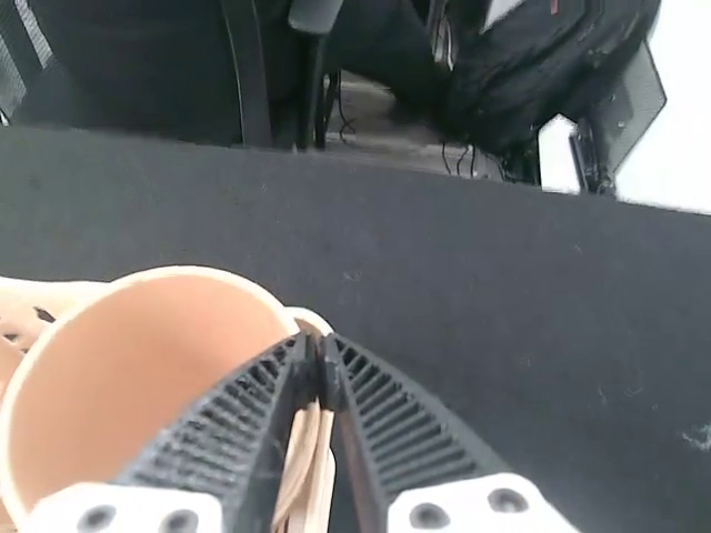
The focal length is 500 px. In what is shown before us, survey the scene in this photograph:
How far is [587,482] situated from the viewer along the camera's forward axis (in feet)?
0.904

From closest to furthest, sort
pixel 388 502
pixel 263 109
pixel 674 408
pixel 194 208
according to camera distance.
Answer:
pixel 388 502 < pixel 674 408 < pixel 194 208 < pixel 263 109

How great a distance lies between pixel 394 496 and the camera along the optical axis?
81mm

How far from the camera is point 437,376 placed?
302 mm

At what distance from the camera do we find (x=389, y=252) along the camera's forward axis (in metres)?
0.342

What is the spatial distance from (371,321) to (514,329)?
90 mm

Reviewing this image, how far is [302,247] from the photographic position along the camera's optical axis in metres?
0.344

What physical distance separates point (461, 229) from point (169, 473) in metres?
0.292

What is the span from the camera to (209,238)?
1.131 ft

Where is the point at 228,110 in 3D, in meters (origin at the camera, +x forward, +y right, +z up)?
(0.635, -0.153, 0.190)

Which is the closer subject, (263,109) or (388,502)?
(388,502)

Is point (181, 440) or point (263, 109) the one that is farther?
point (263, 109)

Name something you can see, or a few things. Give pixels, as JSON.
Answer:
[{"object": "top cup", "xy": [146, 368]}]

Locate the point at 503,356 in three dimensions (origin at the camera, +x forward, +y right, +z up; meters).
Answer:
(0.308, 0.094, -0.058)

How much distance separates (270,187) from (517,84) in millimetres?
651

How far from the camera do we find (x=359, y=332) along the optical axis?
0.315 meters

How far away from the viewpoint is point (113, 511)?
0.242 feet

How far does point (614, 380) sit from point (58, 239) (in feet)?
1.209
